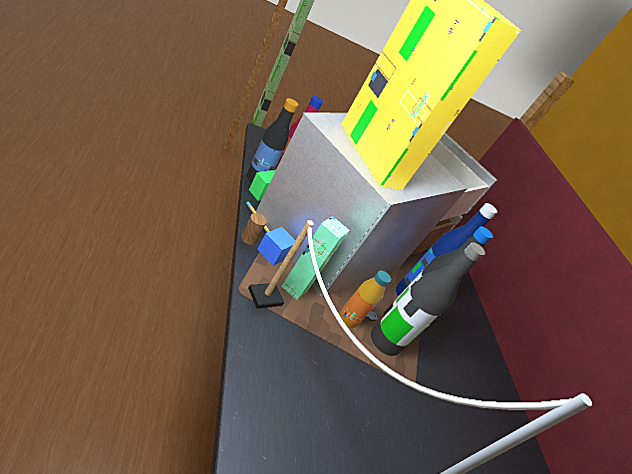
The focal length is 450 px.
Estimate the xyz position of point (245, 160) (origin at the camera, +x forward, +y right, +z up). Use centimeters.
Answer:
(123.1, -19.2, 20.6)

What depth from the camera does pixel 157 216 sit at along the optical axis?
196.9 cm

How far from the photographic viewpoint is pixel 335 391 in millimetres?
826

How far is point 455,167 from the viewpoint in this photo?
1.246 meters

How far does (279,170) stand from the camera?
3.299 ft

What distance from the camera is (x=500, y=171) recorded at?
1.430 metres

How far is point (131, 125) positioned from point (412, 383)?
2197 millimetres

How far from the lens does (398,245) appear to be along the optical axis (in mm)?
1036

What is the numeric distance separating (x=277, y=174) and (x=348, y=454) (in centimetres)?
58.9

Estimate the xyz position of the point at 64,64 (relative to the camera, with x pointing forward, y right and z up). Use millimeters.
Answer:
(2460, -1374, 942)

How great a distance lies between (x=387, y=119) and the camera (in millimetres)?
845

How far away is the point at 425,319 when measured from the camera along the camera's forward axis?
2.861ft

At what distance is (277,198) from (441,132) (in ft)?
1.277

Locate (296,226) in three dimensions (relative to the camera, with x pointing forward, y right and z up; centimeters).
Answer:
(99.8, -4.3, 2.2)

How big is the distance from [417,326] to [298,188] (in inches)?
14.78

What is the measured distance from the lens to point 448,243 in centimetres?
99.7

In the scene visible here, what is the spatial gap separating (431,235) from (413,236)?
0.181 metres
